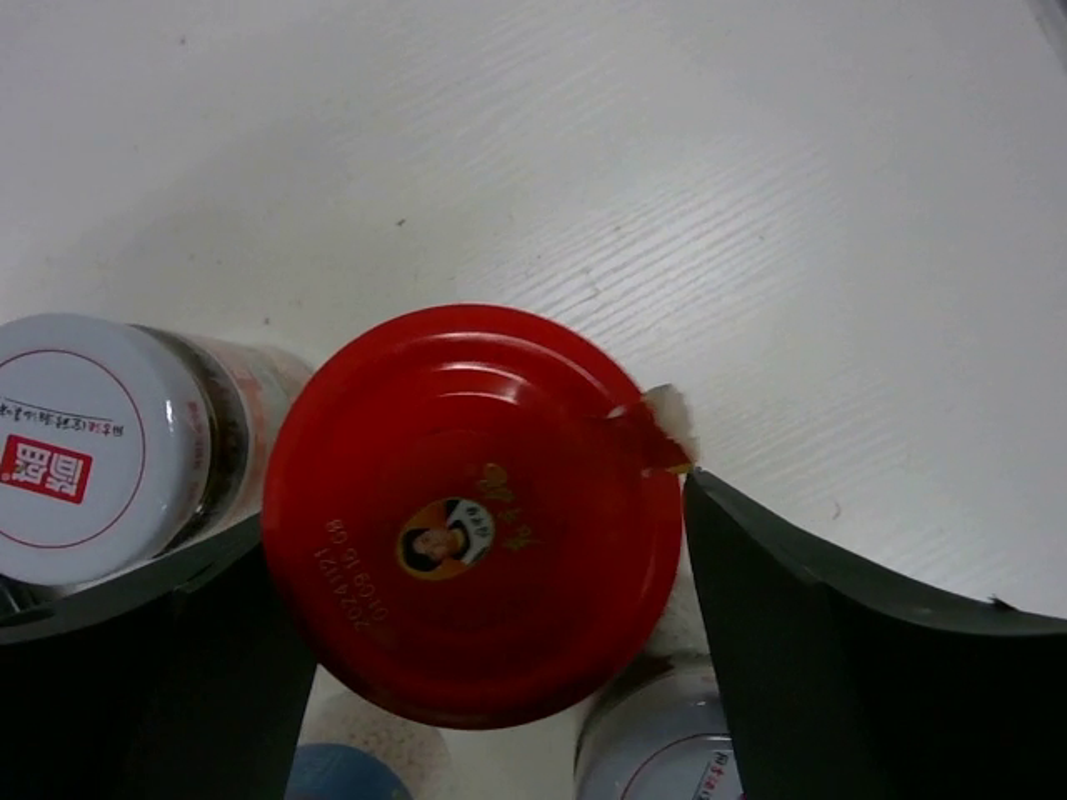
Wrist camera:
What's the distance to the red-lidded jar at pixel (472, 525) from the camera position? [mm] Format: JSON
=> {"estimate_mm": 98}
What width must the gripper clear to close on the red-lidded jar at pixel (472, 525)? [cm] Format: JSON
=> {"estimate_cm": 5.9}
